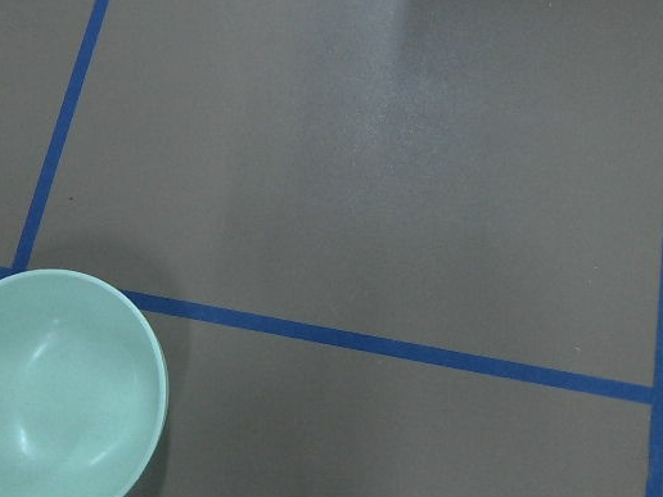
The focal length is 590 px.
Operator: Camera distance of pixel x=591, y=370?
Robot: 359 millimeters
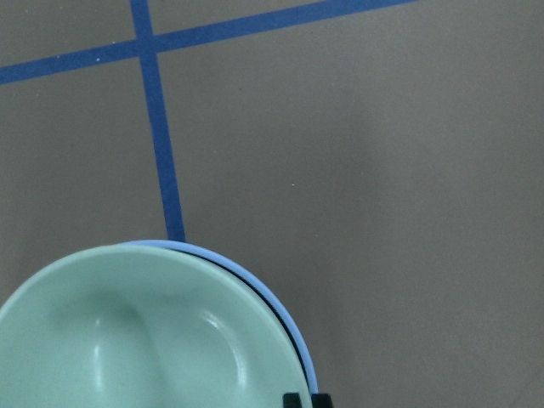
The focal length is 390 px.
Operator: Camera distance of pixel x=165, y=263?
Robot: 171 millimeters
